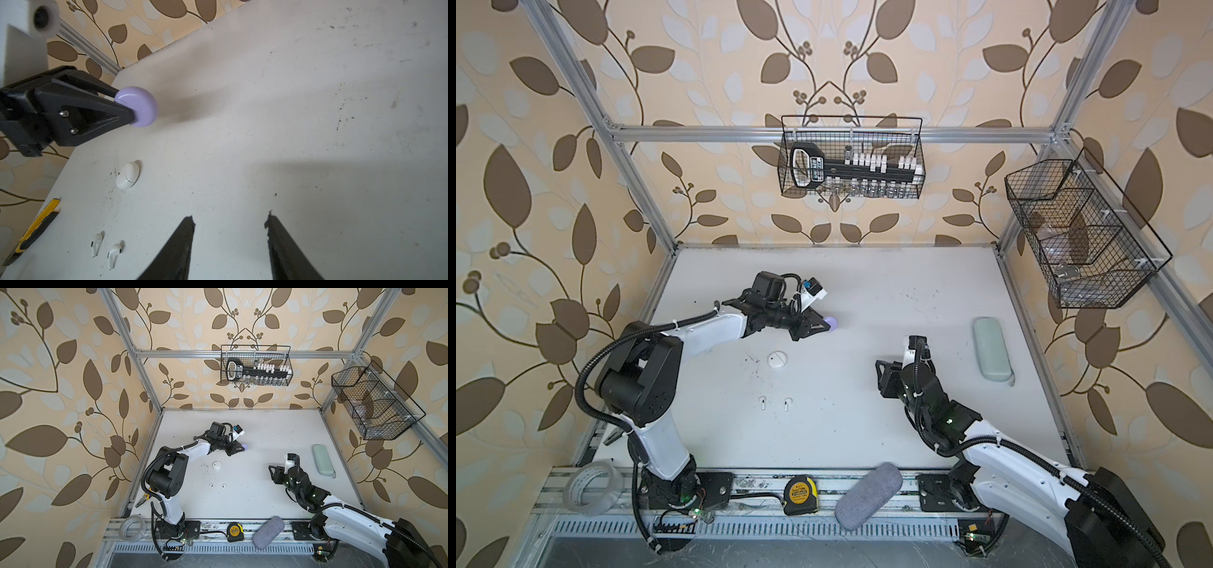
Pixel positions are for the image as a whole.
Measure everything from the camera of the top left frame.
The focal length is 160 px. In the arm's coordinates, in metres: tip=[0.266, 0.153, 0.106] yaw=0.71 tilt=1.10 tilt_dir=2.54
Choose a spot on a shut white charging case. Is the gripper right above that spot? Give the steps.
Shut white charging case: pixel (127, 175)
Where the gripper would land: (269, 233)
Gap right in the picture: about -0.253 m
Gap up in the picture: about 0.095 m
Picture right, in the arm's axes = (cos(yaw), sin(yaw)) = (cos(0.71), sin(0.71)) = (0.758, 0.652)
Picture up, in the arm's axes = (-sin(yaw), cos(yaw)) = (-0.652, 0.758)
Move = gap right * picture right + gap up * picture up = -0.253 * (0.758, 0.652) + 0.095 * (-0.652, 0.758) = (-0.254, -0.093) m
Target = tip + move = (0.266, 0.153) + (-0.254, -0.093) = (0.012, 0.060) m
Length of the move = sqrt((-0.254)^2 + (-0.093)^2) = 0.270 m
Lined up (within 0.02 m)? 0.270 >= 0.02, so no
